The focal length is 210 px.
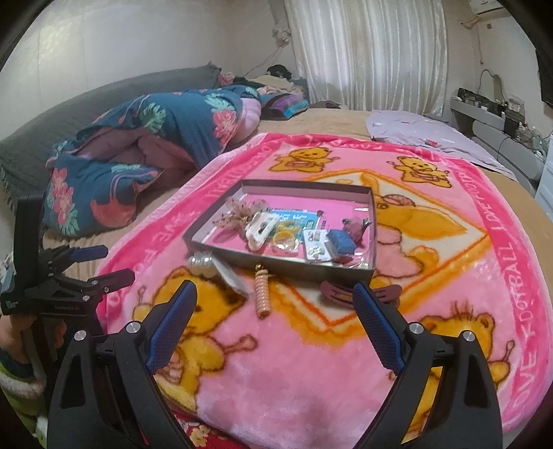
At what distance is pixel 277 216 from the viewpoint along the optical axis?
0.37 metres

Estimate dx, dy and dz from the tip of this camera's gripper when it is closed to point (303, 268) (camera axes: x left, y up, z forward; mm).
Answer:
(-37, -17, 138)

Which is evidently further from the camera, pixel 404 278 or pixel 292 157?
pixel 292 157

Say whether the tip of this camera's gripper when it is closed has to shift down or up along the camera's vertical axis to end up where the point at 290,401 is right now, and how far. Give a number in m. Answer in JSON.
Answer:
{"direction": "down", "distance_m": 0.142}

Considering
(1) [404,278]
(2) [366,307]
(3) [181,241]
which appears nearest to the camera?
(2) [366,307]

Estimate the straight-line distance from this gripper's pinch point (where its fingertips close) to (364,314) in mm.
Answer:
56

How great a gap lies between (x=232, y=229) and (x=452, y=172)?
2.278 feet

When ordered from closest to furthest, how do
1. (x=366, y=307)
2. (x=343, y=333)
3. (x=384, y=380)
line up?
(x=366, y=307), (x=384, y=380), (x=343, y=333)

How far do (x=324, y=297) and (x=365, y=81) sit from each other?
2.77m

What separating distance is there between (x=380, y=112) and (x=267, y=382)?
1743mm

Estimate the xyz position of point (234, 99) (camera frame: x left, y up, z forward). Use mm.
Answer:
(156, 501, 719)

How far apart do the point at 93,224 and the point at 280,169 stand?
1.964 ft

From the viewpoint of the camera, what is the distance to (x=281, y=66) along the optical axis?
2.20 m

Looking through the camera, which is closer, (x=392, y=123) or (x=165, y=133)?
(x=165, y=133)

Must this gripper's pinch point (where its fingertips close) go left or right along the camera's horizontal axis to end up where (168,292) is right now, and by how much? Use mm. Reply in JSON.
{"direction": "left", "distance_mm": 165}

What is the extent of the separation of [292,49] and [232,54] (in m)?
0.78

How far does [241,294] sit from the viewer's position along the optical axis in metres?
0.28

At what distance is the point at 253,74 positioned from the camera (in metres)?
2.27

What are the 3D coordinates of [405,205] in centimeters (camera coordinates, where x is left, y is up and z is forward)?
(-28.6, 4.7, 39.6)

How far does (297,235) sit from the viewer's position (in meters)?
0.34

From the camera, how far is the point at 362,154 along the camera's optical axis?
2.087 ft

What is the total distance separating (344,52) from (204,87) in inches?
68.84

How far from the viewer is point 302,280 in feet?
0.94

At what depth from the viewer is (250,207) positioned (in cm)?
39.9

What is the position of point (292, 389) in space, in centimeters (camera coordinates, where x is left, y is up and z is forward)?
(-1.9, -16.8, 17.1)

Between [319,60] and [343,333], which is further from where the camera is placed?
[319,60]

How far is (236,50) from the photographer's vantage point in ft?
6.82
